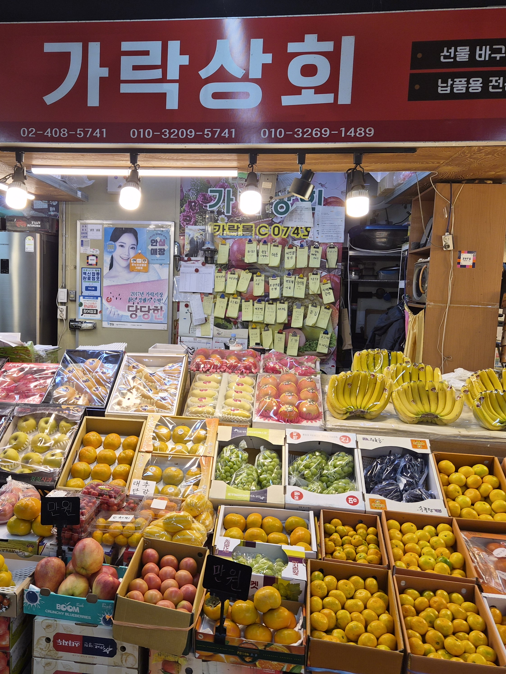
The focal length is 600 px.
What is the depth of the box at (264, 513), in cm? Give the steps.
Edge pixels: (214, 527), (316, 535)
Real size ≈ 36.9 cm
Size in the image = √((316 − 214)² + (535 − 527)²) = 102 px
Distance = focal length × real size ÷ size in the image = 600 × 36.9 ÷ 102 = 217.1 cm
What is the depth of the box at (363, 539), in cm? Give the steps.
Edge pixels: (320, 540), (384, 540)
Real size ≈ 23.1 cm
Size in the image = 384 − 320 = 64 px
Distance = focal length × real size ÷ size in the image = 600 × 23.1 ÷ 64 = 216.6 cm
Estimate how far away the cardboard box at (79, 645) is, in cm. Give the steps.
Edge pixels: (33, 636), (139, 649)
Real size ≈ 35.5 cm
Size in the image = √((139 − 33)² + (649 − 636)²) = 107 px
Distance = focal length × real size ÷ size in the image = 600 × 35.5 ÷ 107 = 199.1 cm
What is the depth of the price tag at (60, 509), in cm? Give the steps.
Edge pixels: (40, 511), (79, 511)
Real size ≈ 14.5 cm
Size in the image = 79 − 40 = 39 px
Distance = focal length × real size ÷ size in the image = 600 × 14.5 ÷ 39 = 223.1 cm
